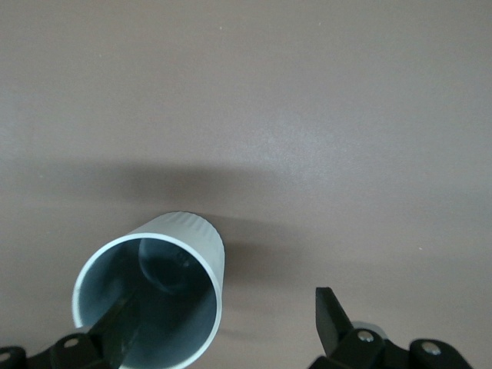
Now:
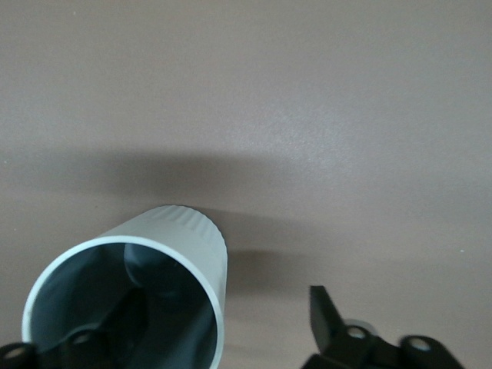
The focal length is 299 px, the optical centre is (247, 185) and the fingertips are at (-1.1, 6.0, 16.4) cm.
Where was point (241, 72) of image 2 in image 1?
[235, 102]
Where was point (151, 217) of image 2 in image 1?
[163, 221]
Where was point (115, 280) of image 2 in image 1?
[133, 273]
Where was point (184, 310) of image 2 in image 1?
[188, 300]
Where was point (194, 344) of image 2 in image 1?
[194, 329]
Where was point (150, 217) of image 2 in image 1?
[163, 220]
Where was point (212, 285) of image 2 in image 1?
[217, 278]
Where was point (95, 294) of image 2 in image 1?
[119, 283]
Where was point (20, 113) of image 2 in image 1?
[53, 136]
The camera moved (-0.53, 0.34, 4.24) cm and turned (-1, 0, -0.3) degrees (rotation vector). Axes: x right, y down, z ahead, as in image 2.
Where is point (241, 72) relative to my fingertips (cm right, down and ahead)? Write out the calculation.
In image 1: (235, 102)
Lens distortion: small
With the camera's turn undone = (235, 102) rotated by (1, 0, 0.3) degrees = (235, 96)
Parallax in y = 96 − 72 = 24 px
Pixels from centre = 96 − 185 = -89 px
Depth = (focal length × move down − pixels from centre × move ahead) ÷ parallax = (299 × 0.34 − (-89) × 4.24) ÷ 24 = (101.66 − (-377.36)) ÷ 24 = 479.02 ÷ 24 = 20.0 cm
Right of the camera = (x − centre x) × depth ÷ focal length = (241 − 247) × 20.0 ÷ 299 = -0.4 cm
Down from the camera = (y − centre y) × depth ÷ focal length = (72 − 185) × 20.0 ÷ 299 = -7.6 cm
Offset = (right, down, depth) − fingertips = (-0.4, -7.6, 20.0) − (-1.1, 6.0, 16.4) = (0.7, -13.6, 3.6) cm
Between the fingers? no
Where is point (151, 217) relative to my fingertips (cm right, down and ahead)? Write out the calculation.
In image 1: (163, 221)
Lens distortion: small
With the camera's turn undone = (163, 221) rotated by (1, 0, 0.3) degrees = (163, 215)
Parallax in x = 163 − 151 = 12 px
Pixels from centre = 163 − 247 = -84 px
Depth = (focal length × move right − pixels from centre × move ahead) ÷ parallax = (299 × (-0.53) − (-84) × 4.24) ÷ 12 = (-158.47 − (-356.16)) ÷ 12 = 197.69 ÷ 12 = 16.5 cm
Right of the camera = (x − centre x) × depth ÷ focal length = (151 − 247) × 16.5 ÷ 299 = -5.3 cm
Down from the camera = (y − centre y) × depth ÷ focal length = (217 − 185) × 16.5 ÷ 299 = 1.8 cm
Offset = (right, down, depth) − fingertips = (-5.3, 1.8, 16.5) − (-1.1, 6.0, 16.4) = (-4.2, -4.2, 0.1) cm
Between the fingers? no
